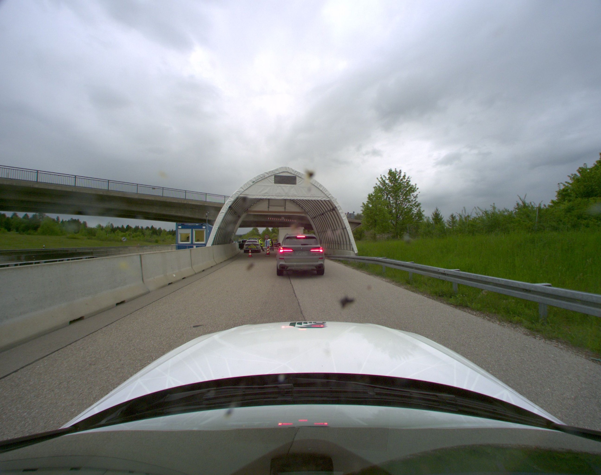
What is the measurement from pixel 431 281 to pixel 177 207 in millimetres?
31202

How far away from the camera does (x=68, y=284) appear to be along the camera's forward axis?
172 inches

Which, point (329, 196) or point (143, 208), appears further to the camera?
point (143, 208)

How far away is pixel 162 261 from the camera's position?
25.6 ft

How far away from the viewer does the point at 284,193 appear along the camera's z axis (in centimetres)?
1622

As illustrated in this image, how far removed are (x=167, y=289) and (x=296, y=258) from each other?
4.33 metres

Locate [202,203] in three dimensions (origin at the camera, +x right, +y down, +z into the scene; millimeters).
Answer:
(-13567, -4298, 29739)

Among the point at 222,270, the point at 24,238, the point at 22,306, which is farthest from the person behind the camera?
the point at 24,238

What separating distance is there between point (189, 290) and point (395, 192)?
29425 millimetres

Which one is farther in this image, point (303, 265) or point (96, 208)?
point (96, 208)

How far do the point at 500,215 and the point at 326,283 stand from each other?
13352mm

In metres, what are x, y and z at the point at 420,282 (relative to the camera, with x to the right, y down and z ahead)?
(3.88, 1.54, 7.53)

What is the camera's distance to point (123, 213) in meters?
30.5

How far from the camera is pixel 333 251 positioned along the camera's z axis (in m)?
17.8

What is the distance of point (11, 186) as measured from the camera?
20681mm

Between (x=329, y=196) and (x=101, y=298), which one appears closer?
(x=101, y=298)

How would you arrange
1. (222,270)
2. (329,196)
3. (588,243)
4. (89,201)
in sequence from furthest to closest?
(89,201) > (329,196) > (222,270) > (588,243)

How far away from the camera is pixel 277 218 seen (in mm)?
38811

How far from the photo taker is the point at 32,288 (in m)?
3.76

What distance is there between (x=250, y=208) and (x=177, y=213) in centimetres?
1155

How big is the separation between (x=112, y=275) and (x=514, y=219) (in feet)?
59.2

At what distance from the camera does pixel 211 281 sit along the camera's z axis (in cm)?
816

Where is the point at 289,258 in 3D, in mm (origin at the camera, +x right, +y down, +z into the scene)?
(-608, 833, 8660)
